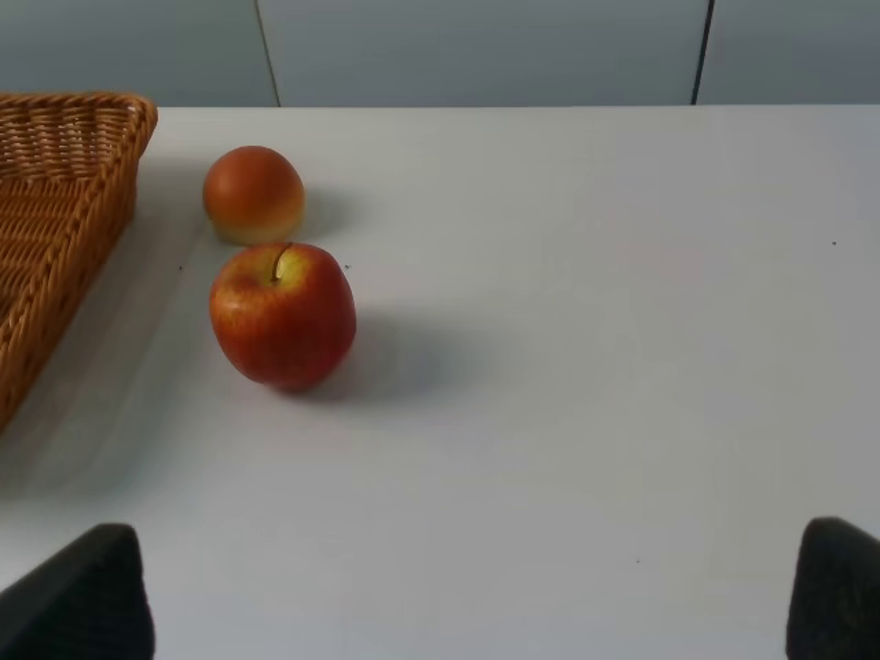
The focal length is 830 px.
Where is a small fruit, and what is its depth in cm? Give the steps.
Position in the image: (255, 193)
Edges: (202, 195), (304, 195)
Apparent size = 304 − 202 = 102 px
Actual size ≈ 6.6 cm
Distance = focal length × actual size / apparent size = 830 × 6.6 / 102 = 53.7 cm
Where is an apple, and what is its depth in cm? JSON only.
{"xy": [282, 314], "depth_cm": 42.5}
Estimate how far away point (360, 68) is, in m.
0.799
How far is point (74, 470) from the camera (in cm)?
44.4
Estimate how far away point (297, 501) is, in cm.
42.2
